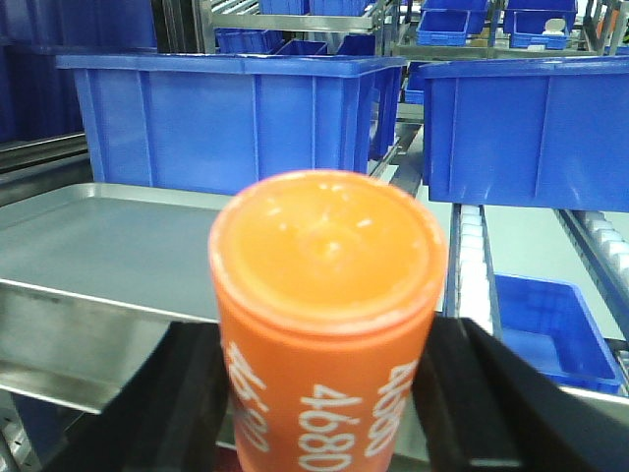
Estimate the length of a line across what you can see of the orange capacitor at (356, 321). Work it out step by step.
True size ≈ 3.9 cm
Edges: (220, 321), (432, 321)
Apparent size = 432 - 220 = 212 px
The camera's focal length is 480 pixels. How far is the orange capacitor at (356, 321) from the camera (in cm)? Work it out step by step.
Distance from the camera = focal length · true size / apparent size = 480 · 3.9 / 212 = 8.8 cm
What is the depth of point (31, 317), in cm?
34.3
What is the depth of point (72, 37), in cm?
88.3
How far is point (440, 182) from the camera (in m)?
0.642
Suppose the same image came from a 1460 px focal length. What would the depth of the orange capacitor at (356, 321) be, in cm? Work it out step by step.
Distance from the camera = focal length · true size / apparent size = 1460 · 3.9 / 212 = 26.9 cm
